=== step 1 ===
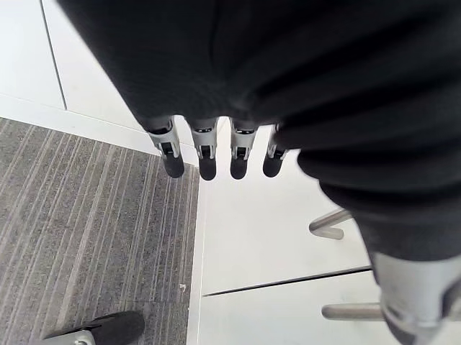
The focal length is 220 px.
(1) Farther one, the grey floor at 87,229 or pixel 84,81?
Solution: The grey floor at 87,229.
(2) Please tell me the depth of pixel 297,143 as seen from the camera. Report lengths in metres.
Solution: 0.072m.
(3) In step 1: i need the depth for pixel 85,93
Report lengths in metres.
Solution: 0.485m.
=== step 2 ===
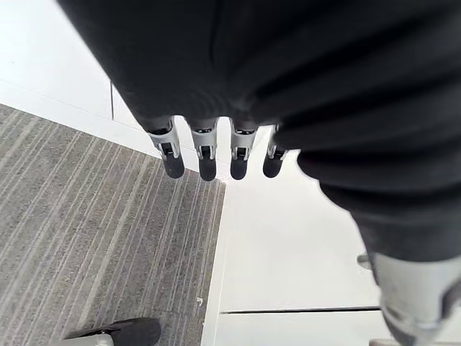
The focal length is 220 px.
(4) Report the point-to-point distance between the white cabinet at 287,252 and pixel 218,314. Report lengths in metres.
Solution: 0.284m.
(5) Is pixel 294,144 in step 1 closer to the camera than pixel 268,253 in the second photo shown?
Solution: Yes.
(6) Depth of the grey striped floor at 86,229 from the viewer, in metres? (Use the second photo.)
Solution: 0.546m.
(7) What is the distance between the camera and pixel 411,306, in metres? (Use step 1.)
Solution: 0.082m.
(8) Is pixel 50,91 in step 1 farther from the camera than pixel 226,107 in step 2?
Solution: Yes.
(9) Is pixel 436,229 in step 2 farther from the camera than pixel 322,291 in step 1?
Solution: No.
